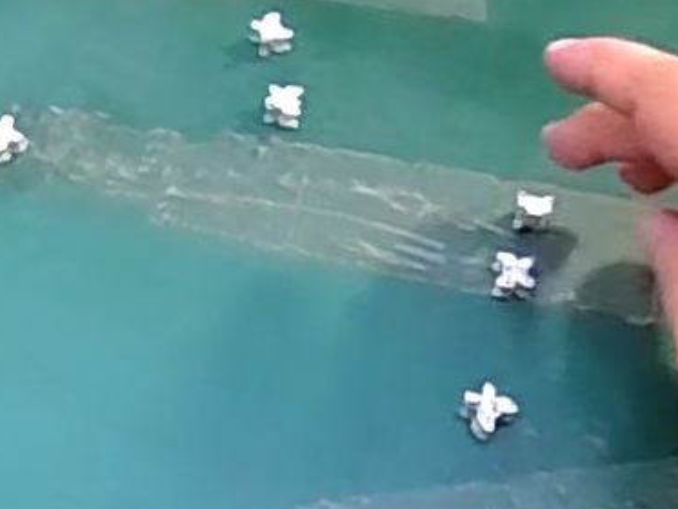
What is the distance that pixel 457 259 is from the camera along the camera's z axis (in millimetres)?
344

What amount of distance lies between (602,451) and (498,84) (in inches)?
5.01

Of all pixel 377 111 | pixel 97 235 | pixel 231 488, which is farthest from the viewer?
pixel 377 111

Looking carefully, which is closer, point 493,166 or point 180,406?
point 180,406

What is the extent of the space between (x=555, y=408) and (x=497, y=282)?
3.9 cm

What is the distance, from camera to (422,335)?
330 mm

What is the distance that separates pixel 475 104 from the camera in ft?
1.238

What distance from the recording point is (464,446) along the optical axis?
1.026 ft

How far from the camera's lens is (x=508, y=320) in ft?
1.096

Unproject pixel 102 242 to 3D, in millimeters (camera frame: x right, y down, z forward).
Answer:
(-69, -3, 335)

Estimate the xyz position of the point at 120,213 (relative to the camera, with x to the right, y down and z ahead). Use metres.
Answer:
(-0.065, -0.012, 0.340)

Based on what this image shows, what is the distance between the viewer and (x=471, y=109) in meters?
0.376

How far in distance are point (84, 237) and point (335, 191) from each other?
7.7 centimetres

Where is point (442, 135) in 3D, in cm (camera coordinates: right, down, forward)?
(3.3, -3.8, 37.0)

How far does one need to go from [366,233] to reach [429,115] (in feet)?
0.170

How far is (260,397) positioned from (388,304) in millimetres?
47

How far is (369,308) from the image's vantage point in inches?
13.10

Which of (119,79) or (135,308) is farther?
(119,79)

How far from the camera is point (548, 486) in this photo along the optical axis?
30.9 cm

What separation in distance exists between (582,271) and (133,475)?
14.3cm

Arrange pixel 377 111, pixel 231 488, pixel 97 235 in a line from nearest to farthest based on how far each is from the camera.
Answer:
pixel 231 488, pixel 97 235, pixel 377 111

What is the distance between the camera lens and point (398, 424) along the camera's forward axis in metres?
0.314

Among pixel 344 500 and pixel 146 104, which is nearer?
pixel 344 500
